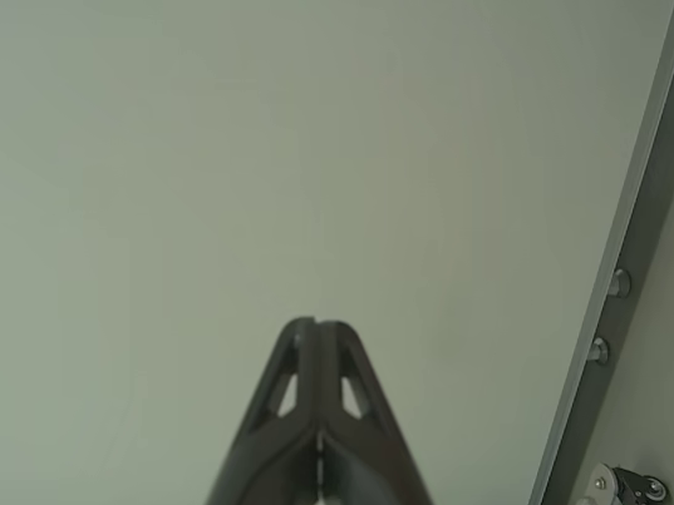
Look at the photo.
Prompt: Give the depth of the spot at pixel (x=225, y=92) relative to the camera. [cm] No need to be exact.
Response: 60 cm

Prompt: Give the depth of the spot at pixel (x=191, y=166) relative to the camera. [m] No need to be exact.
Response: 0.62 m

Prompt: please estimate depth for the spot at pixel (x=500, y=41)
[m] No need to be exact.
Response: 0.61 m

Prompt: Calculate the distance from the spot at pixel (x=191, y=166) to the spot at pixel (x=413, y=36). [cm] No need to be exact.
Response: 25 cm

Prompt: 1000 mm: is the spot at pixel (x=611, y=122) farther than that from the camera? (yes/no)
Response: No

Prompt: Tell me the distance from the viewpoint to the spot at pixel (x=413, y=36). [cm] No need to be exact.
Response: 60 cm

